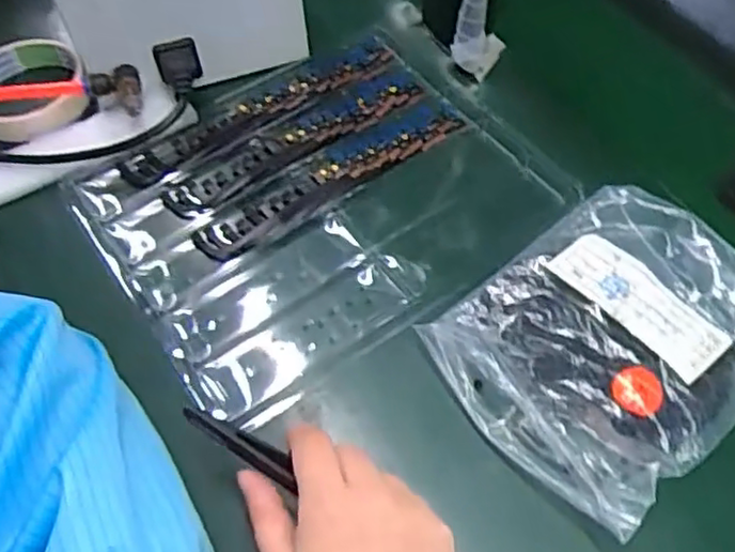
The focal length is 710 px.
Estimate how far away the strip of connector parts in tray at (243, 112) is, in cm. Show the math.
Edge pixels: (123, 179), (385, 46)
Physical size ≈ 20.7 cm
Size in the image = √((385 − 123)² + (179 − 46)²) = 294 px
Depth = focal length × physical size ÷ size in the image = 710 × 20.7 ÷ 294 = 50.0 cm
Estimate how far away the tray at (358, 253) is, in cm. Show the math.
Edge pixels: (186, 396), (556, 165)
Physical size ≈ 28.4 cm
Size in the image = √((556 − 186)² + (396 − 165)²) = 436 px
Depth = focal length × physical size ÷ size in the image = 710 × 28.4 ÷ 436 = 46.2 cm
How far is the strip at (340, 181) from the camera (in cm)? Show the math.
Edge pixels: (203, 253), (449, 107)
Physical size ≈ 18.6 cm
Size in the image = √((449 − 203)² + (253 − 107)²) = 286 px
Depth = focal length × physical size ÷ size in the image = 710 × 18.6 ÷ 286 = 46.2 cm
